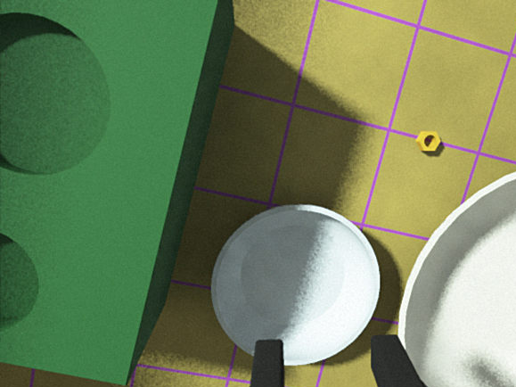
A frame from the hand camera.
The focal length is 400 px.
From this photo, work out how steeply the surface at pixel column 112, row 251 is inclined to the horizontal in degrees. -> 0 degrees.
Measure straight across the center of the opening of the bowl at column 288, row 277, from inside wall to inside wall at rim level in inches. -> 3 inches.
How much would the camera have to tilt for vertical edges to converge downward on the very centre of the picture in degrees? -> 9 degrees.
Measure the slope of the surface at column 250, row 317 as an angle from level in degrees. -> 36 degrees.
